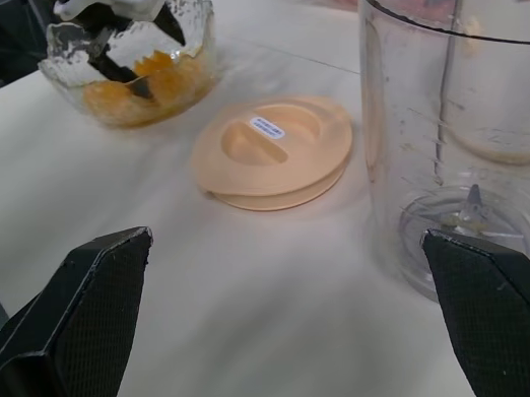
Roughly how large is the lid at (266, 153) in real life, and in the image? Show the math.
Real size ≈ 12.7 cm
Opposite edges: (192, 159), (351, 148)
Apparent size = √((351 − 192)² + (159 − 148)²) = 159 px
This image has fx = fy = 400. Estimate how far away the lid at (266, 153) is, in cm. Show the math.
Depth = focal length × real size ÷ apparent size = 400 × 12.7 ÷ 159 = 31.9 cm
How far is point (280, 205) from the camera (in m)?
0.292
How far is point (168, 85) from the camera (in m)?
0.393
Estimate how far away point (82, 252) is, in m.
0.075
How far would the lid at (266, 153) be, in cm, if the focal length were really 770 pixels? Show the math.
Depth = focal length × real size ÷ apparent size = 770 × 12.7 ÷ 159 = 61.5 cm
